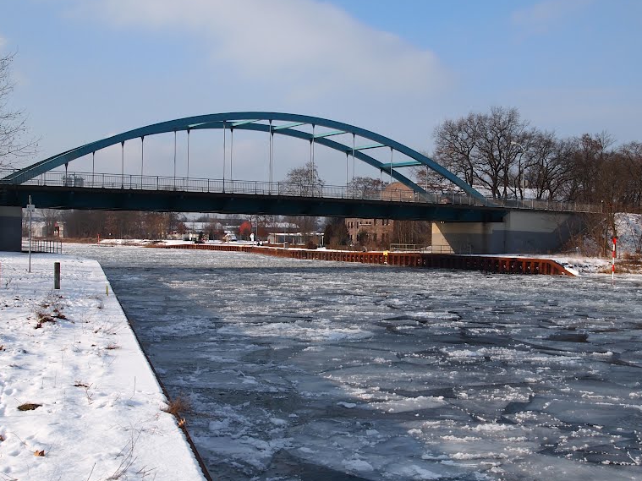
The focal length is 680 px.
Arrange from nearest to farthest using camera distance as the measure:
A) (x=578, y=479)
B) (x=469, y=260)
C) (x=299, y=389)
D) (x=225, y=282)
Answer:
(x=578, y=479)
(x=299, y=389)
(x=225, y=282)
(x=469, y=260)

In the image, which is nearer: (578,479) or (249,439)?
(578,479)

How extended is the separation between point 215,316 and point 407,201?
3809cm

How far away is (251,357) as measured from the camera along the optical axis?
39.2 ft

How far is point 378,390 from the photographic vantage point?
9349mm

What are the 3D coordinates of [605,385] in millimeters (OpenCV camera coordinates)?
(4116, 2108, 9697)

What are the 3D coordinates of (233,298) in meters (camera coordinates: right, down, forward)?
(-2.99, 2.01, 23.79)

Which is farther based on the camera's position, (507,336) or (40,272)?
(40,272)

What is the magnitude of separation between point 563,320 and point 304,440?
12596mm

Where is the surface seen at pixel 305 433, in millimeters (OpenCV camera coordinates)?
(-159, 2062, 7341)

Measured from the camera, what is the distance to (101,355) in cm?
1009

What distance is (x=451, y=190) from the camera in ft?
226

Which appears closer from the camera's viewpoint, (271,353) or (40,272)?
(271,353)

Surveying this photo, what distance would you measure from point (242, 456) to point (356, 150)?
5796 centimetres

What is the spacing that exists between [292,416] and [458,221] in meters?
52.6

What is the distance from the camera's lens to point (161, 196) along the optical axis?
46575mm

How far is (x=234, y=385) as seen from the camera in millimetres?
9624

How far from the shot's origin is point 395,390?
9352 millimetres

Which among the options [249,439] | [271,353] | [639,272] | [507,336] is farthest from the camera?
[639,272]

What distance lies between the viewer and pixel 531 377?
1021cm

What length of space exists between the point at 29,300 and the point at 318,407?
1058 cm

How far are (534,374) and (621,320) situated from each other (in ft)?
29.2

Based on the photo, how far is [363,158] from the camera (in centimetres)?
6381
